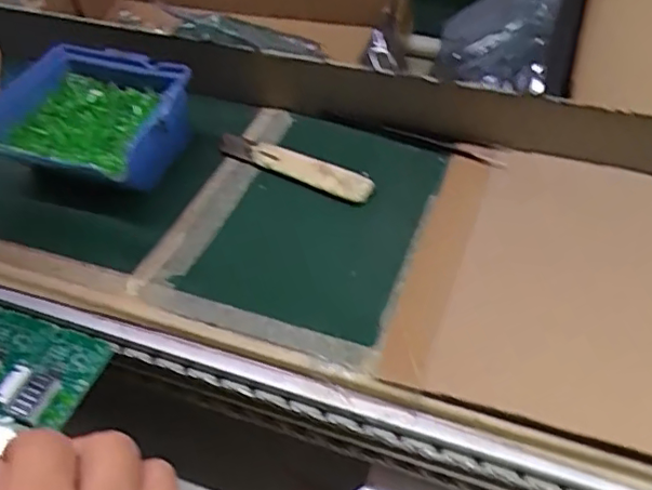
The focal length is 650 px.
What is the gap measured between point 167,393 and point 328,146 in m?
0.19

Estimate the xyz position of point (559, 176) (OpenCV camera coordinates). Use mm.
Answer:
(144, -42, 400)

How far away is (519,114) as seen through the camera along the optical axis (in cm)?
39.9

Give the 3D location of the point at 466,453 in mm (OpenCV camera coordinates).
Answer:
(64, 95, 295)

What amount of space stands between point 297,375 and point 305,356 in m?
0.01

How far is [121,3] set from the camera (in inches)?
37.20

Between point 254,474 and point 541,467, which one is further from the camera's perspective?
point 254,474

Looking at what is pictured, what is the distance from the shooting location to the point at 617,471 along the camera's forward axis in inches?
11.02

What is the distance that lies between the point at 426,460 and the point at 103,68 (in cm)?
33.8

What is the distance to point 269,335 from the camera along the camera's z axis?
0.33 m

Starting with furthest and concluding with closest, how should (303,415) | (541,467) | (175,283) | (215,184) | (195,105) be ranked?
(195,105)
(215,184)
(175,283)
(303,415)
(541,467)

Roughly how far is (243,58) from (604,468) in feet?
1.10

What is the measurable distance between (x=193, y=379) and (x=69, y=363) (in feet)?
0.22

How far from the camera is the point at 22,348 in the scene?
352 millimetres

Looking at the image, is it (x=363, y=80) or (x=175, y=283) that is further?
(x=363, y=80)

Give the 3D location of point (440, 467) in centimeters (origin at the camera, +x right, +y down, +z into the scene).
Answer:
(5.5, 10.8, 31.3)

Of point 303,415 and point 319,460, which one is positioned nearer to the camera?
point 303,415

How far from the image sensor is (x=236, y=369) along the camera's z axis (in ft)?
1.07

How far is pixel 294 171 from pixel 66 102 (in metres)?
0.17

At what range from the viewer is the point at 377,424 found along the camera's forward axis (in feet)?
1.00

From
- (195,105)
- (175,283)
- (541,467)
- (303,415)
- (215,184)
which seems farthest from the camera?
(195,105)

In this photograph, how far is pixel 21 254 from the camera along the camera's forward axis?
0.38 meters

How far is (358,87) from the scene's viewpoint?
0.43 metres
